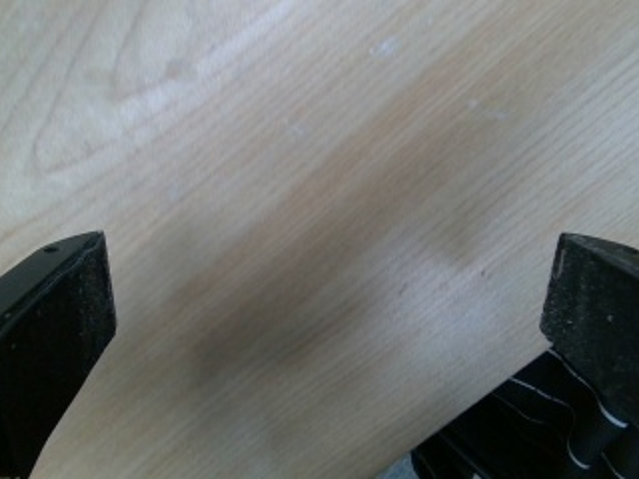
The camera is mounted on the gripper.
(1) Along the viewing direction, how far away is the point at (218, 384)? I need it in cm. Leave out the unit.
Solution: 13.0
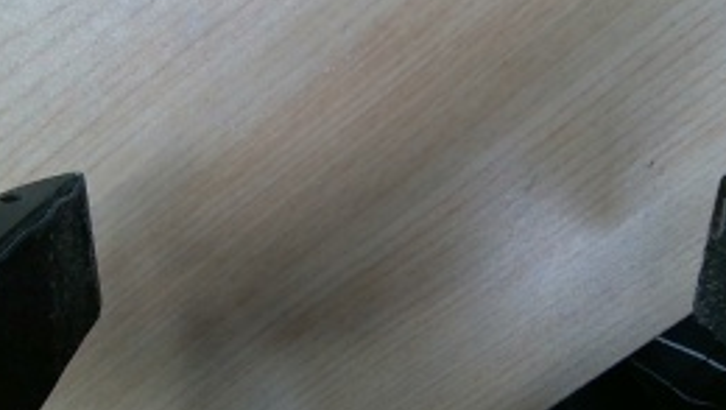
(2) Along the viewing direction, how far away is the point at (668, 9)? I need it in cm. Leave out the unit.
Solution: 10.6
